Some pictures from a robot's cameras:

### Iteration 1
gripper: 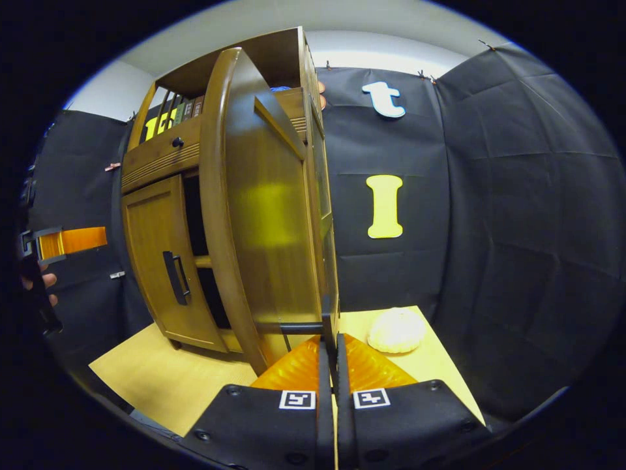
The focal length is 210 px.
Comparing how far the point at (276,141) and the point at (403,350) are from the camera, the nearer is the point at (276,141).

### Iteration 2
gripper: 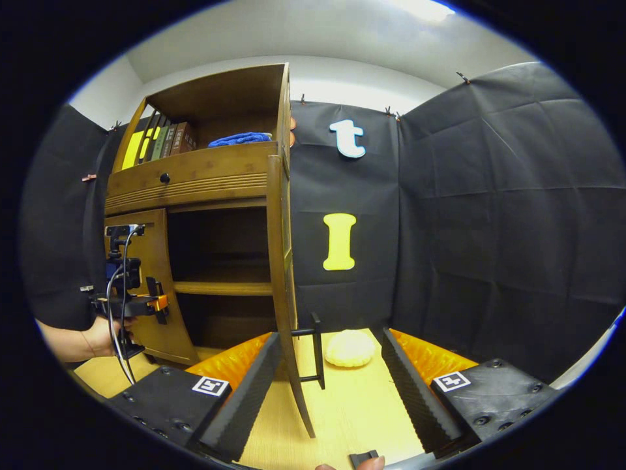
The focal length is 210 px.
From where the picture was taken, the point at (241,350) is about 109 mm away.
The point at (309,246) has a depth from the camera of 967 mm.
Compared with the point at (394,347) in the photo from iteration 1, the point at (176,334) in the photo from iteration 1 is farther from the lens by 69 mm.
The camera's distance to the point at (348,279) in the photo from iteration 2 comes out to 1008 mm.
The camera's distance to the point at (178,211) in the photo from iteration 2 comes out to 416 mm.
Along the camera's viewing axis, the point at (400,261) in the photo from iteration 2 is 1058 mm out.
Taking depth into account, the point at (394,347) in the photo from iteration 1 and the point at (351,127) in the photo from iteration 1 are 948 mm apart.
